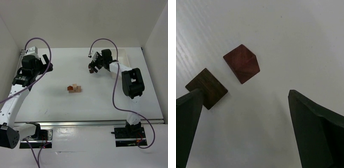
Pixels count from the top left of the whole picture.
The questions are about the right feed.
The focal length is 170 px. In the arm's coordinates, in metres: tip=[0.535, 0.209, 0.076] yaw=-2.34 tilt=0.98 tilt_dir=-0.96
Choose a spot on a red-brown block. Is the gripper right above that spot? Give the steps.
Red-brown block: pixel (242, 63)
Where the gripper would land: (234, 91)
Gap right in the image ≈ 0.005 m
Gap up in the image ≈ 0.032 m
Image right, in the arm's axes = (cos(yaw), sin(yaw)) = (cos(-2.34), sin(-2.34)) = (-0.696, -0.718)
Image up, in the arm's axes = (-sin(yaw), cos(yaw)) = (0.718, -0.696)
Move = gap right × image right + gap up × image up = 0.005 × (-0.696, -0.718) + 0.032 × (0.718, -0.696) = (0.019, -0.026) m
Goal = tip + move = (0.535, 0.209) + (0.019, -0.026) = (0.554, 0.183) m
Distance to move = √(0.019² + (-0.026)²) = 0.032 m
Lined up (within 0.02 m)? 0.032 ≥ 0.02, so no
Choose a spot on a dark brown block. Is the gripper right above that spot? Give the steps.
Dark brown block: pixel (206, 88)
Where the gripper would land: (234, 91)
Gap right in the image ≈ -0.033 m
Gap up in the image ≈ 0.003 m
Image right, in the arm's axes = (cos(yaw), sin(yaw)) = (cos(-2.34), sin(-2.34)) = (-0.696, -0.718)
Image up, in the arm's axes = (-sin(yaw), cos(yaw)) = (0.718, -0.696)
Move = gap right × image right + gap up × image up = -0.033 × (-0.696, -0.718) + 0.003 × (0.718, -0.696) = (0.025, 0.022) m
Goal = tip + move = (0.535, 0.209) + (0.025, 0.022) = (0.560, 0.231) m
Distance to move = √(0.025² + 0.022²) = 0.033 m
Lined up (within 0.02 m)? 0.033 ≥ 0.02, so no
